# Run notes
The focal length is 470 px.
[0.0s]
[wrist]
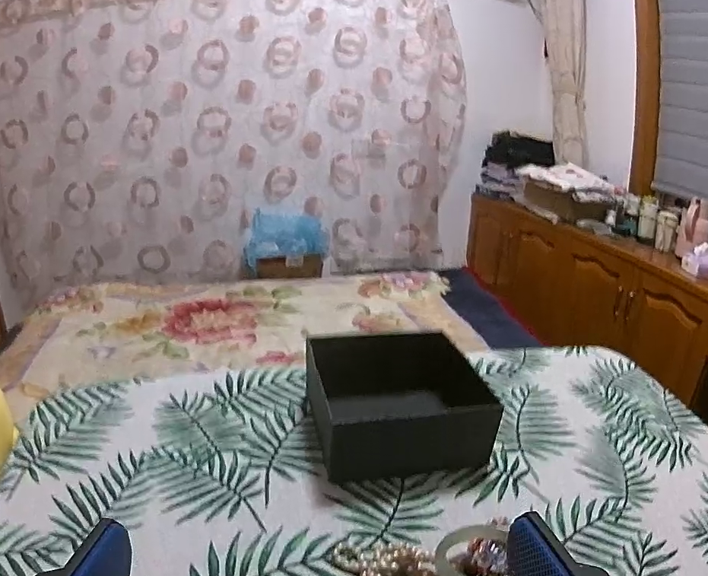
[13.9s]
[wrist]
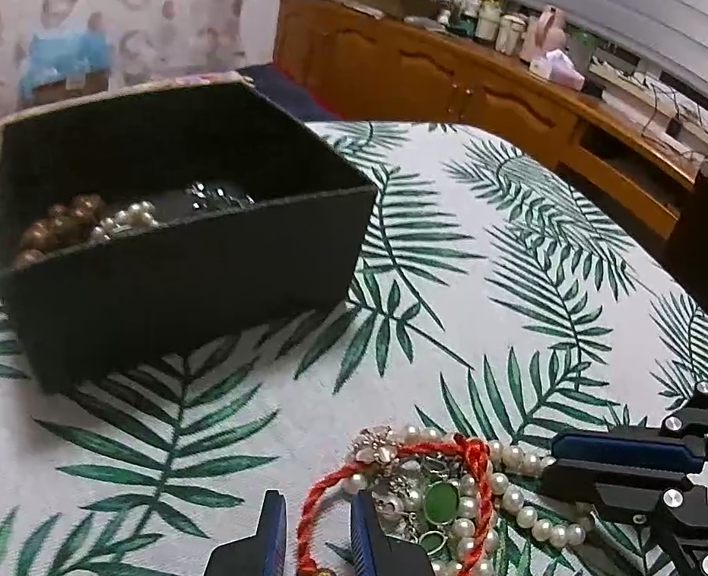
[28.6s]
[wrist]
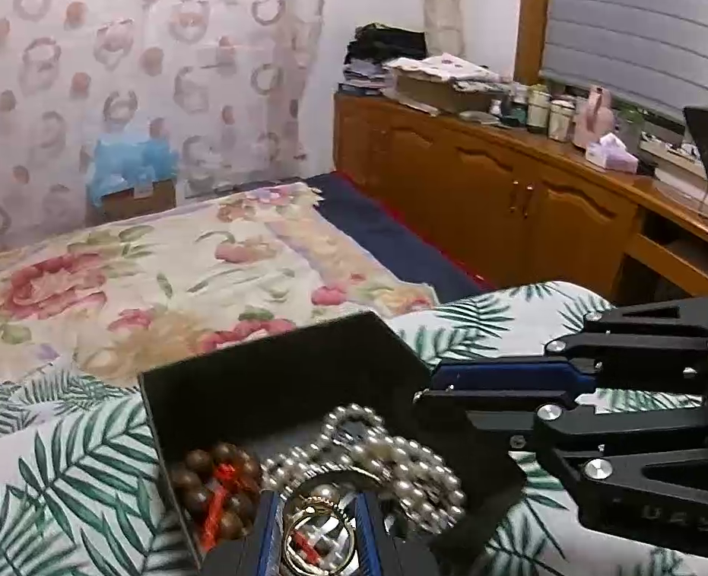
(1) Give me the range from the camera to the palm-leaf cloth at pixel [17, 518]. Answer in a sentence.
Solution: Its depth is about 0.17 m.
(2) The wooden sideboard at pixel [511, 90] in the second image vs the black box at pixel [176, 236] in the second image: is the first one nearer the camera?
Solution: no
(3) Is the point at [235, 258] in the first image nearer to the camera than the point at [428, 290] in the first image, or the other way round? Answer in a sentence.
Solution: It looks like the point at [428, 290] in the first image is nearer.
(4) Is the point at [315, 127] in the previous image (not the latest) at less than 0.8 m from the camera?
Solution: yes
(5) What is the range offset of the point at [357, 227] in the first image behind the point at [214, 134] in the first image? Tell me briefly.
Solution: Around 0.31 m deeper.
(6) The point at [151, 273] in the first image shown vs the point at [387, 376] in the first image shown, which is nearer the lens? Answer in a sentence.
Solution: The point at [387, 376] in the first image shown is the nearer one.
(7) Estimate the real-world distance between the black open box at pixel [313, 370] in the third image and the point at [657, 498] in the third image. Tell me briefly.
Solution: Just about 0.19 m.
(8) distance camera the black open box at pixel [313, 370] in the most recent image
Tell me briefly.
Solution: Close to 0.24 m.
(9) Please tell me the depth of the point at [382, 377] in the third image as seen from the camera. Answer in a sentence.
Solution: I'd estimate 0.25 m.
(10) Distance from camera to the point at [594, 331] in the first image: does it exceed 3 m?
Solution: no
